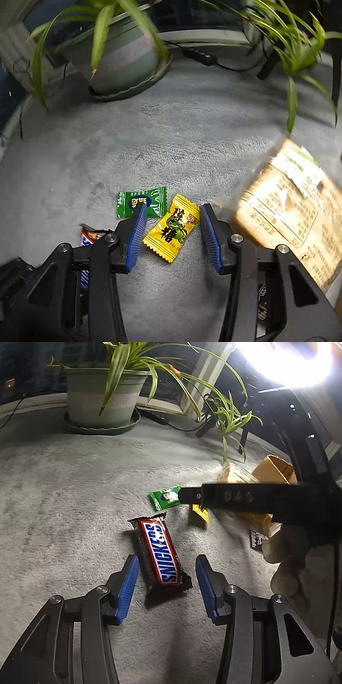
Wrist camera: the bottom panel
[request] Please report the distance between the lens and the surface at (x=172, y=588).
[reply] 12.4cm
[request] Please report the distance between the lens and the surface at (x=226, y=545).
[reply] 18.1cm
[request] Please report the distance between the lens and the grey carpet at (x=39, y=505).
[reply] 12.8cm
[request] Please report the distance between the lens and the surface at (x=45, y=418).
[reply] 21.7cm
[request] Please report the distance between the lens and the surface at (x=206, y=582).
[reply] 8.5cm
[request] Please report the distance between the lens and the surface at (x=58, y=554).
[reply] 11.2cm
